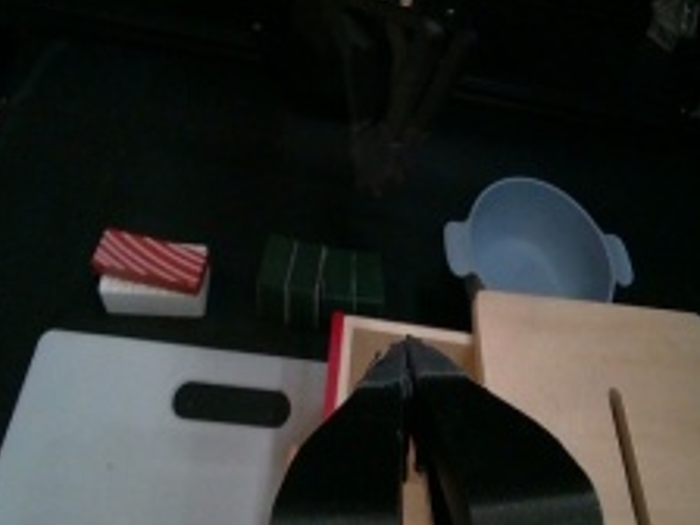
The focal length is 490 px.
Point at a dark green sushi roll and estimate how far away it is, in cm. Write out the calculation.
Pixel: (307, 276)
Opposite edges: (257, 277), (383, 299)
Size in the image = √((383 - 257)² + (299 - 277)²) = 128 px
Actual size ≈ 9.6 cm
Distance from the camera = focal length × actual size / size in the image = 490 × 9.6 / 128 = 36.8 cm
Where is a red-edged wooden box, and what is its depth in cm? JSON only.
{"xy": [604, 410], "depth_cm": 26.3}
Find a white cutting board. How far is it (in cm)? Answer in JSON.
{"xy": [157, 457], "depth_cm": 32.3}
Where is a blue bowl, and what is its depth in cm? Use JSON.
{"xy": [539, 232], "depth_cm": 43.4}
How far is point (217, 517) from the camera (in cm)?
31.1
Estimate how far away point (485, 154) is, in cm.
52.5
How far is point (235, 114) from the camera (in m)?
0.492
